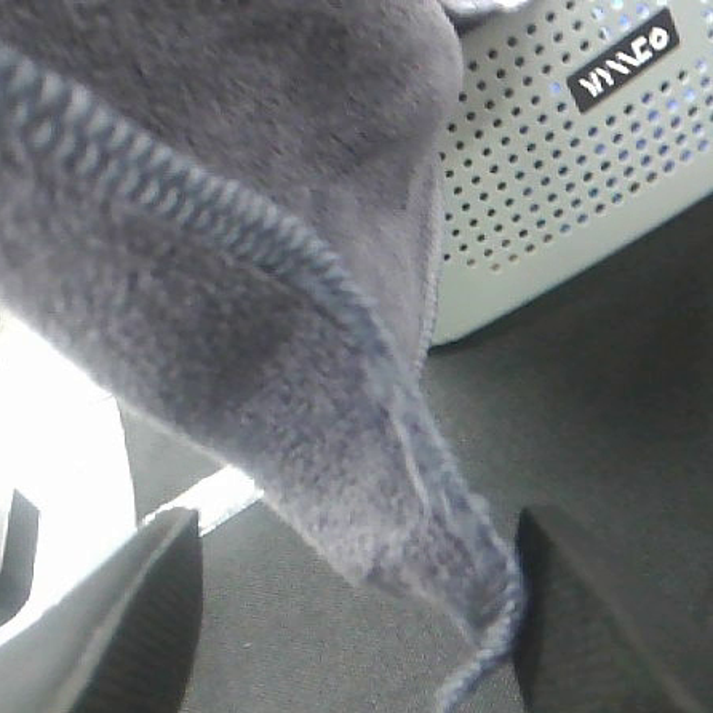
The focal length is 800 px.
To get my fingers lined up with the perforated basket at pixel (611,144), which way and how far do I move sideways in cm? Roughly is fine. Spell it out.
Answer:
right by fourteen centimetres
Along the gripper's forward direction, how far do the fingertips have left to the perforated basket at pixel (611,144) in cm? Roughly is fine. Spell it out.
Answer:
thirty-one centimetres
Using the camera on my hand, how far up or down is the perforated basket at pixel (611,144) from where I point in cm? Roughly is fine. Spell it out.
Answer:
up by three centimetres
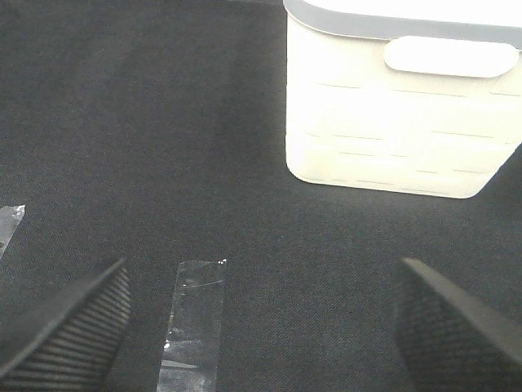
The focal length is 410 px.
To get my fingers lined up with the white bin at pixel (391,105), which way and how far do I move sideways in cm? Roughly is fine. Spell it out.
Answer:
right by eleven centimetres
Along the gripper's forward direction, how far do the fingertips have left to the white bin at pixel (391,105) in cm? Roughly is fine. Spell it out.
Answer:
twenty-three centimetres
